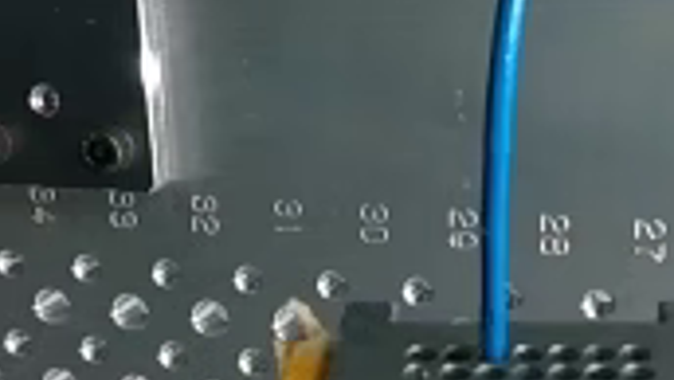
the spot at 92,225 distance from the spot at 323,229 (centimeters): 5.6
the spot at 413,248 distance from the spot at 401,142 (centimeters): 2.3
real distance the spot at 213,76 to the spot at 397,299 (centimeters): 6.3
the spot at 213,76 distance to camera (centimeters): 26.2
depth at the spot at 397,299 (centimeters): 26.0
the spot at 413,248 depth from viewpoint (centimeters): 25.5
